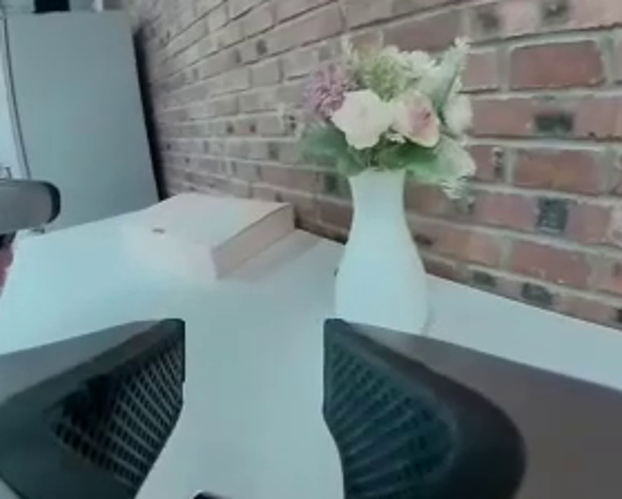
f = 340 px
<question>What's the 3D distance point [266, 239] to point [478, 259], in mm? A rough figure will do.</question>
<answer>Roughly 376 millimetres.</answer>
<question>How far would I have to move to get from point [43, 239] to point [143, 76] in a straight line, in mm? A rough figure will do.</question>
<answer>Roughly 915 millimetres.</answer>
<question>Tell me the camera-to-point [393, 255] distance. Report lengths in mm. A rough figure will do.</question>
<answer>Roughly 348 millimetres.</answer>
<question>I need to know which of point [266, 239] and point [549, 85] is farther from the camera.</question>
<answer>Point [266, 239].</answer>
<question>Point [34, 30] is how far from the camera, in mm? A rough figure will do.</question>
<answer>Roughly 784 millimetres.</answer>
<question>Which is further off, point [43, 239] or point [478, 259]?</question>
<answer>Point [43, 239].</answer>
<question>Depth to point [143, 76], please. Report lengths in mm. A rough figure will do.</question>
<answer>Roughly 1253 millimetres.</answer>
